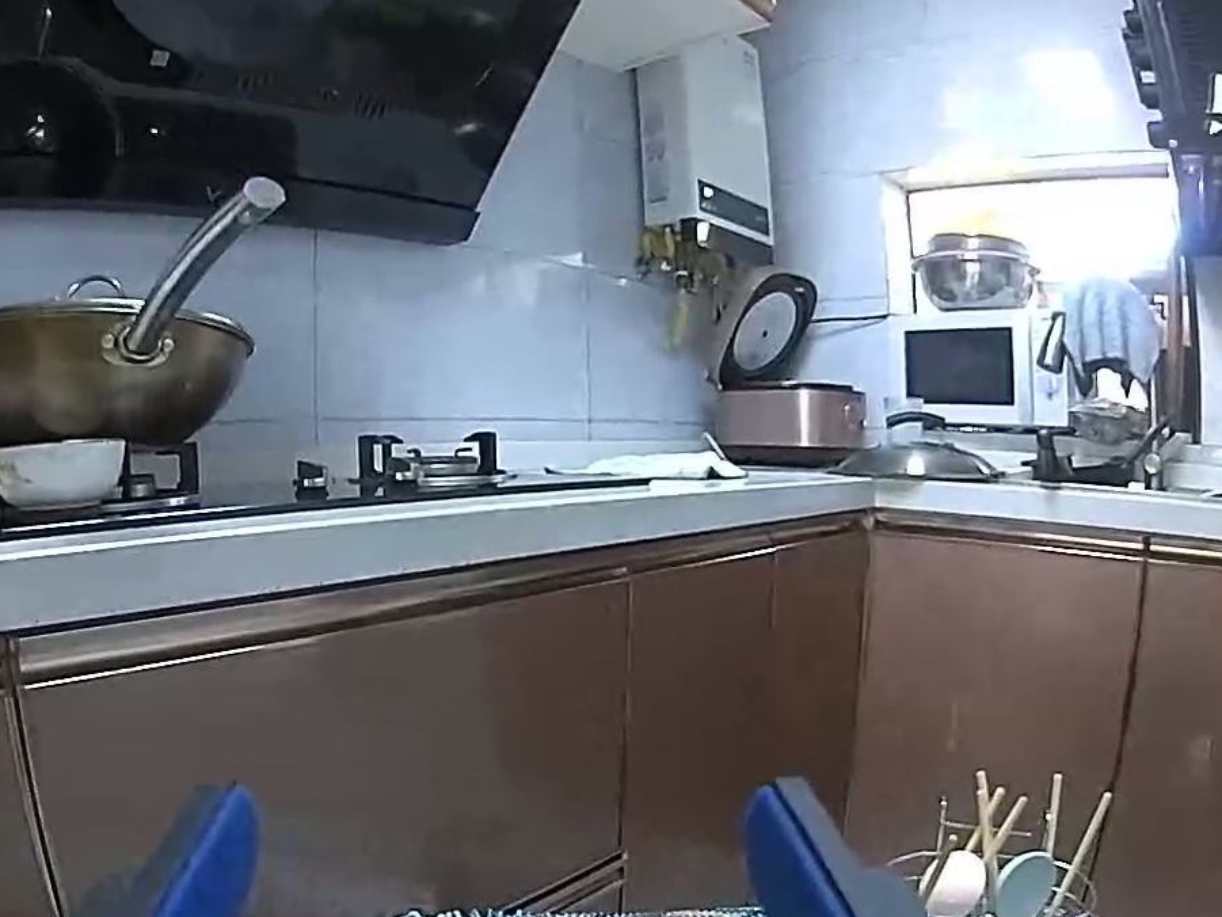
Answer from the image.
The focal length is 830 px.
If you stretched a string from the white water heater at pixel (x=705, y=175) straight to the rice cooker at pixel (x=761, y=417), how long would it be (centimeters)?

51.2

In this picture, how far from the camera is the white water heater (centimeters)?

153.1

